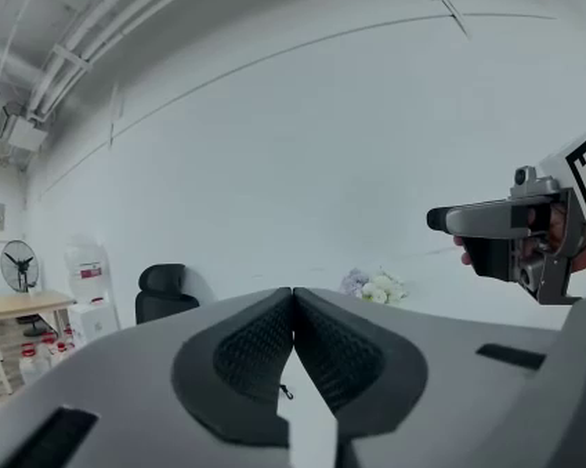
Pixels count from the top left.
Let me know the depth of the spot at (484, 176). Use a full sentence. The camera is separated from the spot at (484, 176) by 606 millimeters.
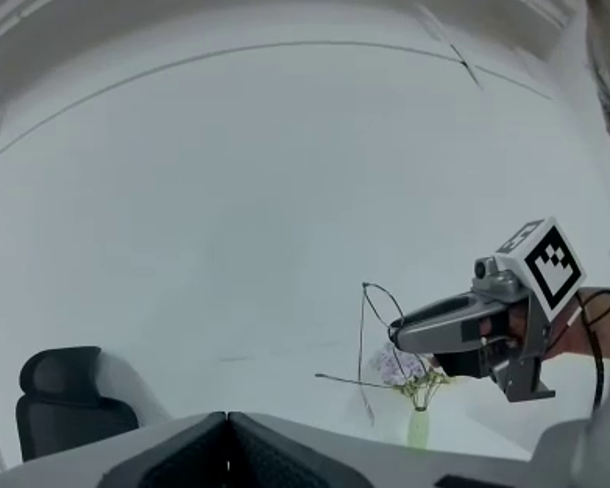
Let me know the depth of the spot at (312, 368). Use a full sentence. The camera is separated from the spot at (312, 368) by 573 millimeters.
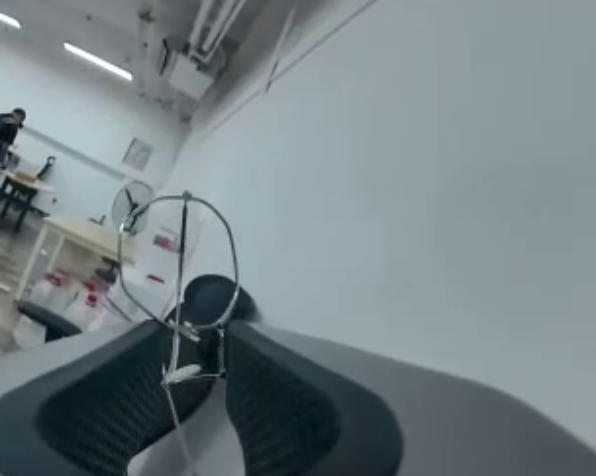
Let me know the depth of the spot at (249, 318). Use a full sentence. The camera is separated from the spot at (249, 318) by 805 millimeters.
